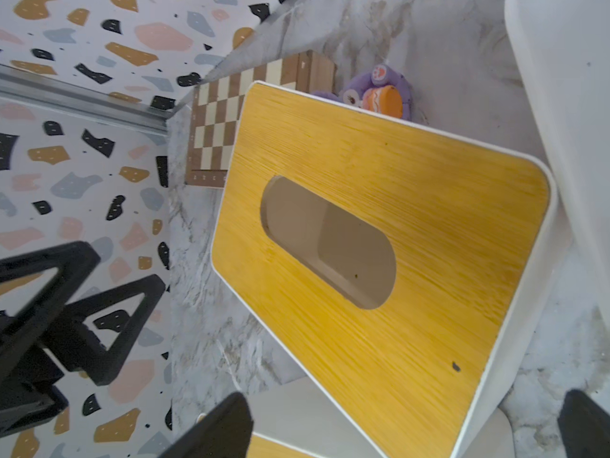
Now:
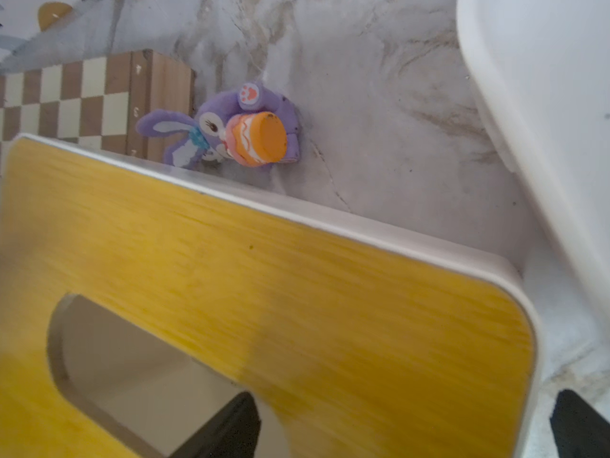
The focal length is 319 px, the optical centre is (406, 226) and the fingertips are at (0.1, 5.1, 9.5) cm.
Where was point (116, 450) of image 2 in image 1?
[295, 265]
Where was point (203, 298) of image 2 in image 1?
[354, 175]
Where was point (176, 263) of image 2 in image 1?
[340, 155]
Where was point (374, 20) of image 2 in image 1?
[474, 8]
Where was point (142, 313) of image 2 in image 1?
[317, 185]
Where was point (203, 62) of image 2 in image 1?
[342, 57]
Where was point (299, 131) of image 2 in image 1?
[411, 102]
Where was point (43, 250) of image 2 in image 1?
[262, 150]
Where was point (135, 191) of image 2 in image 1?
[319, 112]
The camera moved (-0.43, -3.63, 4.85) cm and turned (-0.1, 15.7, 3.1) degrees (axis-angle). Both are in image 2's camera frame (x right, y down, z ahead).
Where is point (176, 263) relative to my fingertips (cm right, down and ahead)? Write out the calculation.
Match in image 1: (340, 155)
Lens distortion: small, but non-square pixels can throw off triangulation
Estimated depth ≈ 9.5 cm
Right of the camera = (x − centre x) × depth ÷ focal length = (176 − 406) × 9.5 ÷ 319 = -6.8 cm
Down from the camera = (y − centre y) × depth ÷ focal length = (263 − 226) × 9.5 ÷ 319 = 1.1 cm
From the fingertips = (right, down, depth) − fingertips = (-6.8, 1.1, 9.5) − (0.1, 5.1, 9.5) = (-6.9, -4.0, 0.0) cm
Between the fingers? no
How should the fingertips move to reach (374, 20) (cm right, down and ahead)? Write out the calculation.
Match in image 1: (474, 8)
Lens distortion: small, but non-square pixels can throw off triangulation
Estimated depth ≈ 18.2 cm
Right of the camera ≈ -1.8 cm
Down from the camera ≈ -10.9 cm
From the fingertips = (right, down, depth) − fingertips = (-1.8, -10.9, 18.2) − (0.1, 5.1, 9.5) = (-1.9, -16.0, 8.7) cm
Between the fingers? no
